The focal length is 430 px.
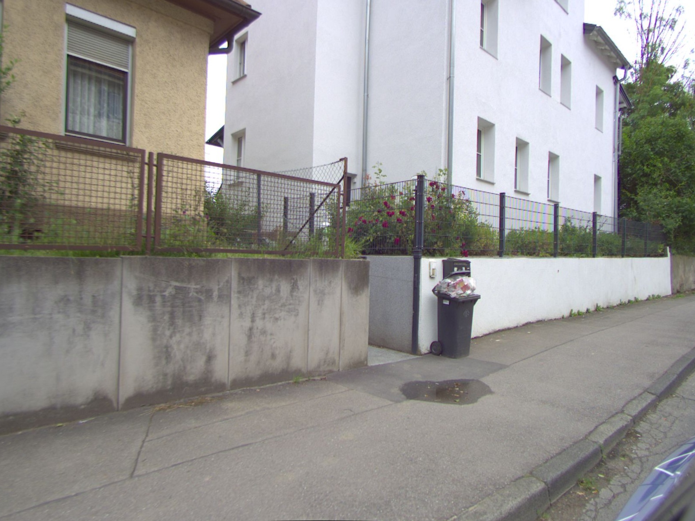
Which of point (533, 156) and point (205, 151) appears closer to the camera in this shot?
point (205, 151)

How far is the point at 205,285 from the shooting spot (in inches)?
154

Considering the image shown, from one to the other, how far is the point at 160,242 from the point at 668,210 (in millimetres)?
19441

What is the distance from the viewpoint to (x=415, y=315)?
6.32m

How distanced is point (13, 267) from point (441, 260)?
5.28 metres

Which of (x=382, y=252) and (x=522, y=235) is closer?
(x=382, y=252)

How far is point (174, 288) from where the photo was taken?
371cm

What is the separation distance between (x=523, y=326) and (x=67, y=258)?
24.9 feet

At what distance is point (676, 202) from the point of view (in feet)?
57.3

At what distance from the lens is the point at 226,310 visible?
4.04m

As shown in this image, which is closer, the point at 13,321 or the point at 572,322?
the point at 13,321

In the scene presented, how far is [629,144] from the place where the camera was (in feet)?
64.2

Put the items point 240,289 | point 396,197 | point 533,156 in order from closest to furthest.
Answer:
point 240,289 → point 396,197 → point 533,156

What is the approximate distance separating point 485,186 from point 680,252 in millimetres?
12340

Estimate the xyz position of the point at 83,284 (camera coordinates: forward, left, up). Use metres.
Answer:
(3.20, 2.03, -0.18)

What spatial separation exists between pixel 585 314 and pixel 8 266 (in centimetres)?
1083

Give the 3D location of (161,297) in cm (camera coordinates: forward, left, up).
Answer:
(363, 160, -31)

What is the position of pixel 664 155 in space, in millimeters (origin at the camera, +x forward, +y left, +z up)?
(18273, -12850, 4107)

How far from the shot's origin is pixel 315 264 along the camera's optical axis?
4842mm

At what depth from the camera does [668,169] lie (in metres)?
18.1

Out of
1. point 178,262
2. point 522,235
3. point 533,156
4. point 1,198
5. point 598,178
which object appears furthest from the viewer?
point 598,178

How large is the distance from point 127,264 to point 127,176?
118 inches

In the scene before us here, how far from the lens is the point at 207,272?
155 inches
